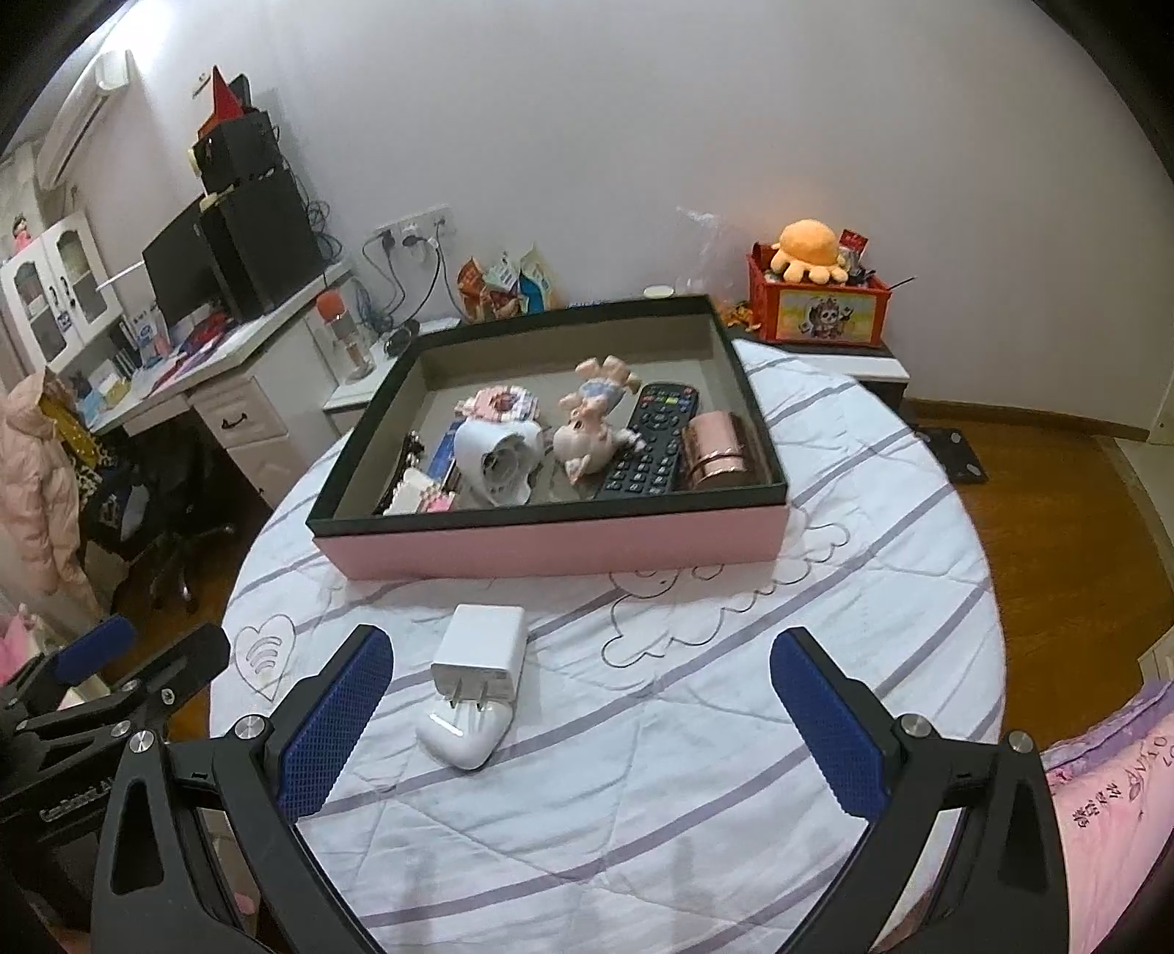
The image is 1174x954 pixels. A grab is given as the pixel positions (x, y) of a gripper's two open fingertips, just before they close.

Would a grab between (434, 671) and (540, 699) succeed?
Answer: Yes

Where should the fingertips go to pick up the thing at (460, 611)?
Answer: [[426, 653], [556, 696]]

